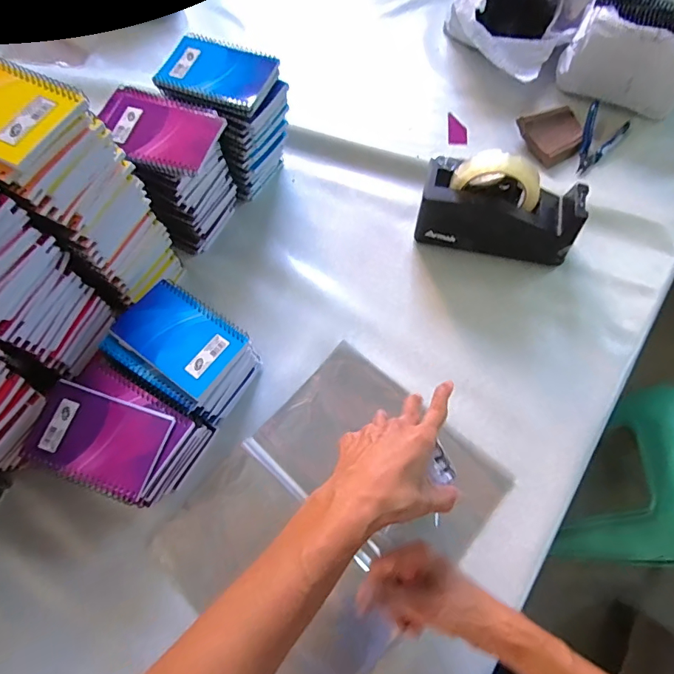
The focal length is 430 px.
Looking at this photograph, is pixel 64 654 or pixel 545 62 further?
pixel 545 62

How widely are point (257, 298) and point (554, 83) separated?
0.610 m

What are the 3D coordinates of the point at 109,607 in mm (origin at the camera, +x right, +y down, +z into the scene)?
(-240, 284, 452)

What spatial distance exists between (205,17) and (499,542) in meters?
1.003

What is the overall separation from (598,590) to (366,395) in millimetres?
1218

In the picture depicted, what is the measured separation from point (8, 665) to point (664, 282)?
91.0cm

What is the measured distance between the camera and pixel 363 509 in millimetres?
279

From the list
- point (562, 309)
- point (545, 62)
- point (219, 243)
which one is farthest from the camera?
point (545, 62)

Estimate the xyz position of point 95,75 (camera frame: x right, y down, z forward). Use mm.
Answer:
(-423, -459, 753)

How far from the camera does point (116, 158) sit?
0.417 meters

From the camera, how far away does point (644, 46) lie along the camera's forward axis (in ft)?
2.004

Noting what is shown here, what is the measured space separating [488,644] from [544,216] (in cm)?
47.4

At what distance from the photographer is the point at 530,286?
1.896 ft

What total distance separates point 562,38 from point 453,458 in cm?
71.1

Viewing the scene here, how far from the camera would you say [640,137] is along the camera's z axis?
2.214 feet

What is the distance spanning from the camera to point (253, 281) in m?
0.596

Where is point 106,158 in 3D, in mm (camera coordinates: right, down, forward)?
(-210, -163, 392)

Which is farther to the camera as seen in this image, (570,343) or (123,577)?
(570,343)

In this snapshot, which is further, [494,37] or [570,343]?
[494,37]

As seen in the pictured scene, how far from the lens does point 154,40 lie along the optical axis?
798 mm

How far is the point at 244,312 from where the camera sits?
22.46 inches

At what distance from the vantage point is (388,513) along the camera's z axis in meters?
0.288

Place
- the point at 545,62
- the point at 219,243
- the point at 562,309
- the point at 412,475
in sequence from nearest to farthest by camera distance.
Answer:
1. the point at 412,475
2. the point at 562,309
3. the point at 219,243
4. the point at 545,62
